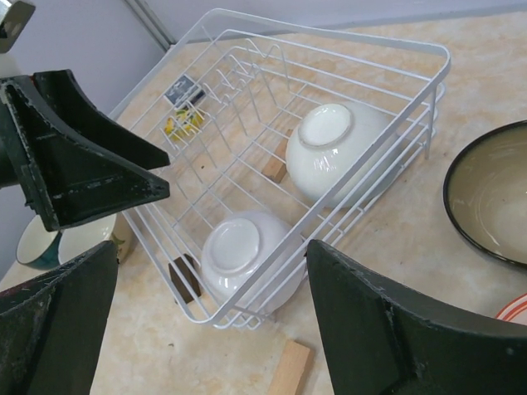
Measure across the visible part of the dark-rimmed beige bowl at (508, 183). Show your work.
Actual span ≈ 10.8 cm
Edges: (508, 124), (508, 261)
Apparent span = 261 - 124 = 137 px
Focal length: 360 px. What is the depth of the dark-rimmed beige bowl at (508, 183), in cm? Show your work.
Distance = focal length * actual span / apparent span = 360 * 10.8 / 137 = 28.4 cm
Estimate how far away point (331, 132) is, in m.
0.340
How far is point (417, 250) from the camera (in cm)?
33.2
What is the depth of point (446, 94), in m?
0.400
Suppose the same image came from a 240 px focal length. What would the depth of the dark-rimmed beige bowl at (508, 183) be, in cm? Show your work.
Distance = focal length * actual span / apparent span = 240 * 10.8 / 137 = 18.9 cm
